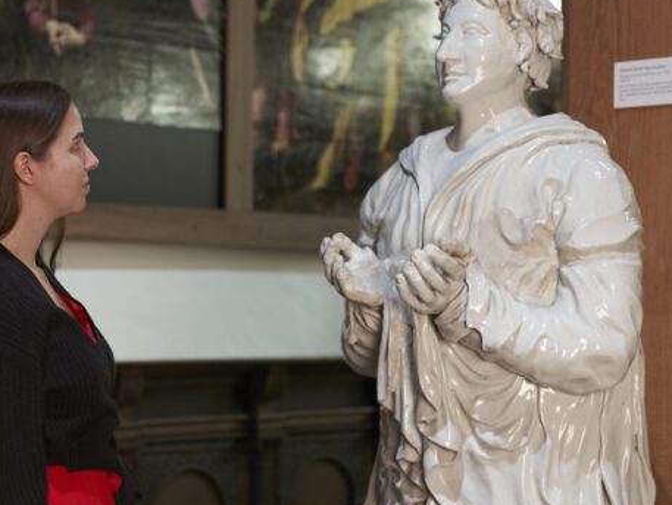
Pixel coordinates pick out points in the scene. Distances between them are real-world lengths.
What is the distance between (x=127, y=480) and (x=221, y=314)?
3.33 meters

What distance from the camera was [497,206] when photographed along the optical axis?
8.90 ft

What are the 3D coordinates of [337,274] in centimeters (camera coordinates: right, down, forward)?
(0, 4, 268)

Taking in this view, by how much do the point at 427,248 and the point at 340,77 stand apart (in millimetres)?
4027

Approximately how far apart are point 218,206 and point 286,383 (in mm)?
765

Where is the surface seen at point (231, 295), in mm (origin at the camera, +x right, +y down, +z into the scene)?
(-426, 174, 5934)

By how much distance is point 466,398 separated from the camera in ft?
8.75

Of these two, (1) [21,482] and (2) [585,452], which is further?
(2) [585,452]

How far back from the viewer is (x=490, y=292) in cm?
255

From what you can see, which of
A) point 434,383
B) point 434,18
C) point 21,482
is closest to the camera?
point 21,482

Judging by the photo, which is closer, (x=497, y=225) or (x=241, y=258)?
(x=497, y=225)

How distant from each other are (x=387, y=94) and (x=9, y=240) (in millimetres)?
4368

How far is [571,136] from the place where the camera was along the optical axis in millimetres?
2760

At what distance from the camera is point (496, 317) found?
8.32 ft

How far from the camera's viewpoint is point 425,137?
9.84 feet

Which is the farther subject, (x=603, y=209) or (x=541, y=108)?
(x=541, y=108)

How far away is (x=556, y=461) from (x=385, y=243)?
1.75 feet

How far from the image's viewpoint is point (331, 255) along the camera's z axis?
2.71 metres

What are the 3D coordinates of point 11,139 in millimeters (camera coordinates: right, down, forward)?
(-536, -187, 2371)

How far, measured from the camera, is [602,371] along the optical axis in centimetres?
259

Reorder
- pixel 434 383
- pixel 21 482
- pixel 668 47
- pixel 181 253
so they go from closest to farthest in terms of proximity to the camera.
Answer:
1. pixel 21 482
2. pixel 434 383
3. pixel 668 47
4. pixel 181 253

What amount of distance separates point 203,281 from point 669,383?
2.69m

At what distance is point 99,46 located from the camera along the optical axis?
5495 millimetres
